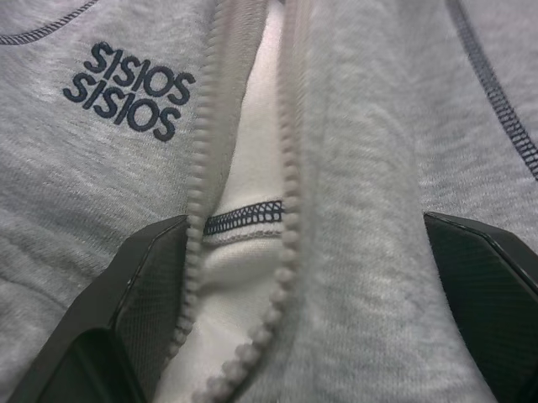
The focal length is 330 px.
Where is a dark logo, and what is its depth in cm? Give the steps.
Pixel: (160, 81)
Opposite edges: (81, 72), (176, 107)
Apparent span = sqrt((176 - 81)**2 + (107 - 72)**2) = 101 px
Actual span ~ 3.6 cm
Distance from the camera = focal length * actual span / apparent span = 330 * 3.6 / 101 = 11.8 cm
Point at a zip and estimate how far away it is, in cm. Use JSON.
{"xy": [217, 73], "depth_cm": 11.2}
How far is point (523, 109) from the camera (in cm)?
10.4
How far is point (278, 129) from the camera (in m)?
0.096
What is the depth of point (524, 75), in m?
0.110
